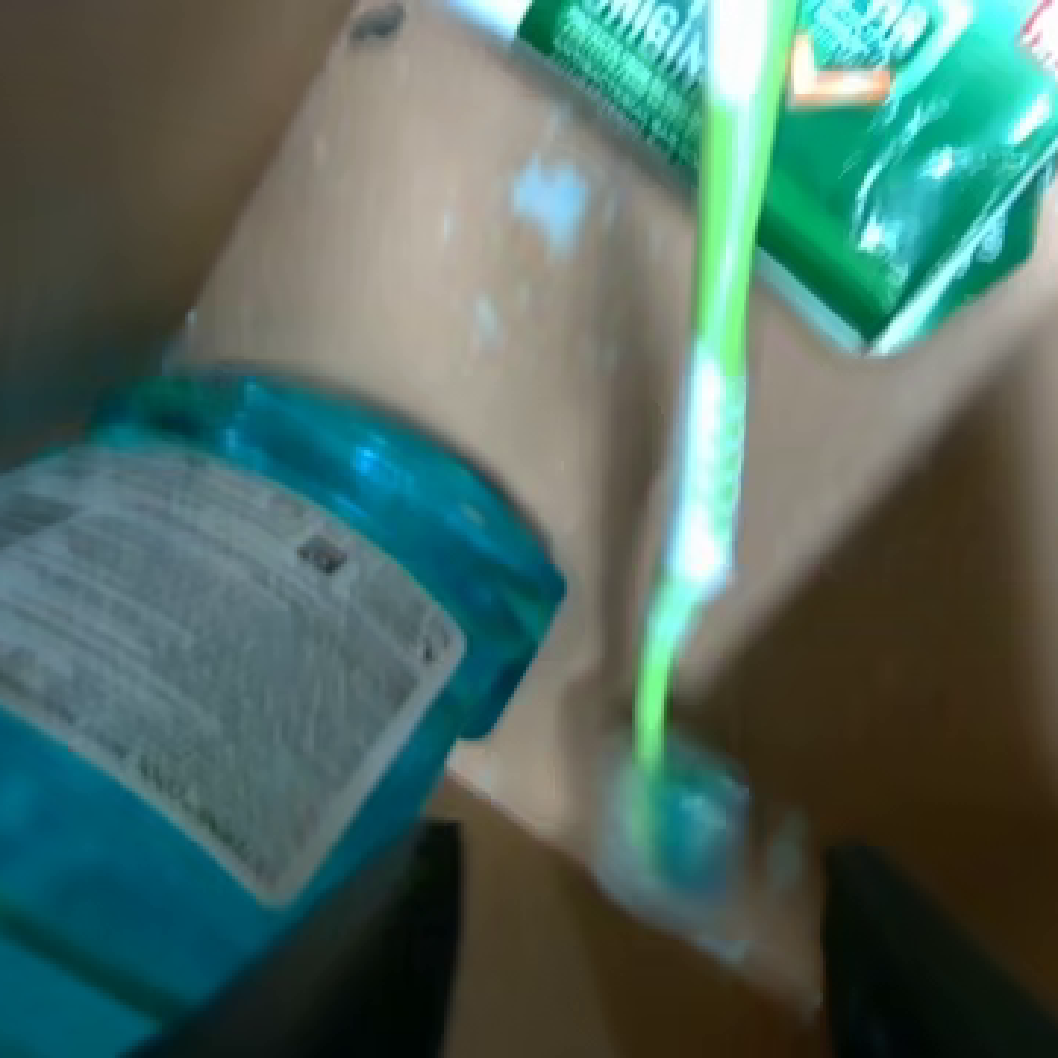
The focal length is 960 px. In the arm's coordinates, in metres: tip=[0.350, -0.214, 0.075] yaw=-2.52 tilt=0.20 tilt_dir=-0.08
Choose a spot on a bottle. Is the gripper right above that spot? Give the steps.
Bottle: pixel (86, 703)
Spot straight below the gripper: (699, 579)
Offset right in the image ≈ -0.048 m
Offset up in the image ≈ 0.020 m (as if seen from straight overhead; perspective puts the point's pixel below the landing spot)
Image right, in the arm's axes = (cos(yaw), sin(yaw)) = (cos(-2.52), sin(-2.52)) = (-0.813, -0.582)
Image up, in the arm's axes = (-sin(yaw), cos(yaw)) = (0.582, -0.813)
Move = offset right × image right + offset up × image up = -0.048 × (-0.813, -0.582) + 0.020 × (0.582, -0.813) = (0.051, 0.012) m
Goal = tip + move = (0.350, -0.214) + (0.051, 0.012) = (0.401, -0.202) m
Length of the move = √(0.051² + 0.012²) = 0.052 m
Lined up (within 0.02 m)? 0.052 ≥ 0.02, so no
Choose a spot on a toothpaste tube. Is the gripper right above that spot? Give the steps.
Toothpaste tube: pixel (941, 86)
Spot straight below the gripper: (699, 579)
Offset right in the image ≈ 0.030 m
Offset up in the image ≈ 0.077 m
Image right, in the arm's axes = (cos(yaw), sin(yaw)) = (cos(-2.52), sin(-2.52)) = (-0.813, -0.582)
Image up, in the arm's axes = (-sin(yaw), cos(yaw)) = (0.582, -0.813)
Move = offset right × image right + offset up × image up = 0.030 × (-0.813, -0.582) + 0.077 × (0.582, -0.813) = (0.020, -0.080) m
Goal = tip + move = (0.350, -0.214) + (0.020, -0.080) = (0.370, -0.294) m
Length of the move = √(0.020² + (-0.080)²) = 0.082 m
Lined up (within 0.02 m)? 0.082 ≥ 0.02, so no
